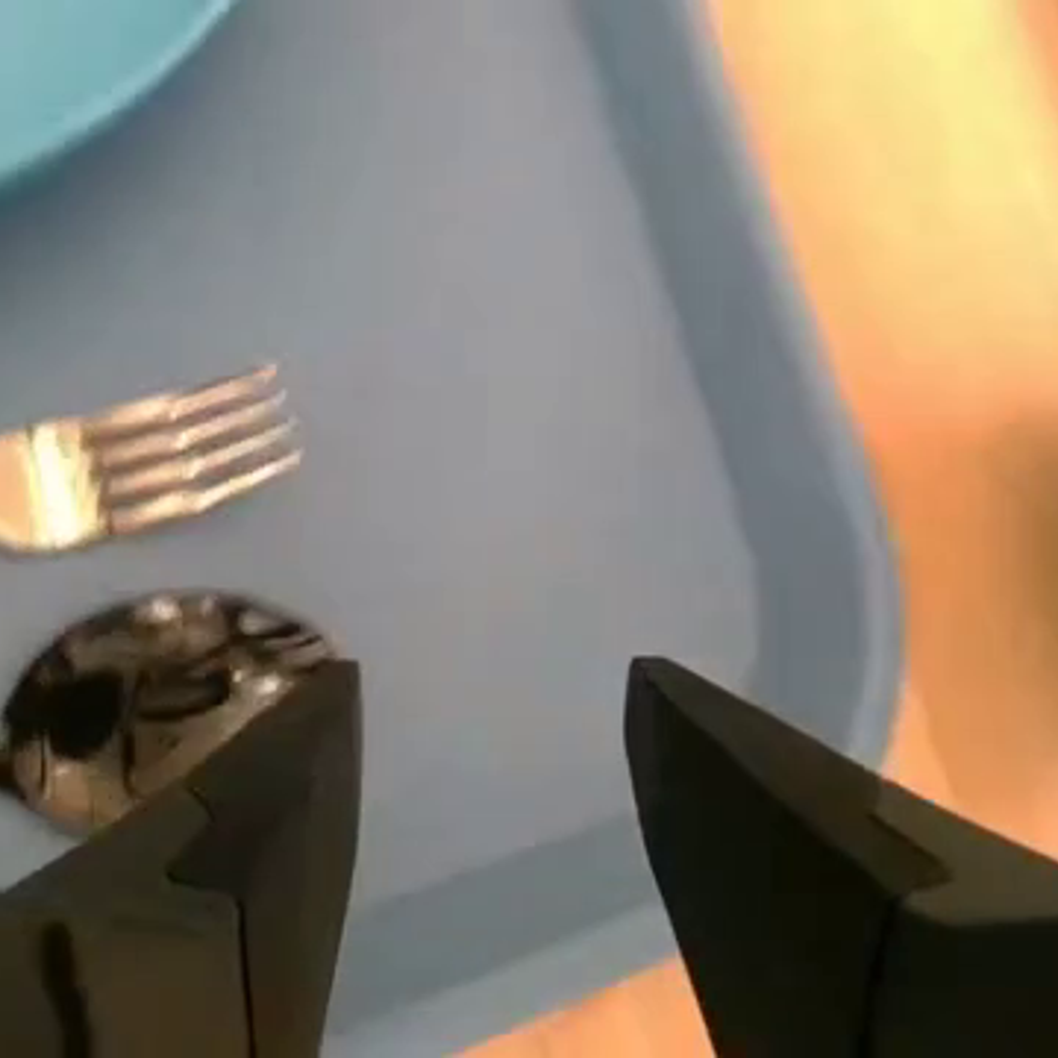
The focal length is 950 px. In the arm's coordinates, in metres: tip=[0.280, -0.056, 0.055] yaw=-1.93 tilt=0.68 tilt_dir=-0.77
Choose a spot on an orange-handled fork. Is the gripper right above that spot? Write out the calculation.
Orange-handled fork: at (45, 483)
Where the gripper would land: (342, 725)
Gap right in the picture ≈ -0.054 m
Gap up in the picture ≈ 0.038 m
Picture right, in the arm's axes = (cos(yaw), sin(yaw)) = (cos(-1.93), sin(-1.93)) = (-0.352, -0.936)
Picture up, in the arm's axes = (-sin(yaw), cos(yaw)) = (0.936, -0.352)
Move = gap right × picture right + gap up × picture up = -0.054 × (-0.352, -0.936) + 0.038 × (0.936, -0.352) = (0.055, 0.037) m
Target = tip + move = (0.280, -0.056) + (0.055, 0.037) = (0.335, -0.019) m
Distance to move = √(0.055² + 0.037²) = 0.066 m
Lined up (within 0.02 m)? 0.066 ≥ 0.02, so no
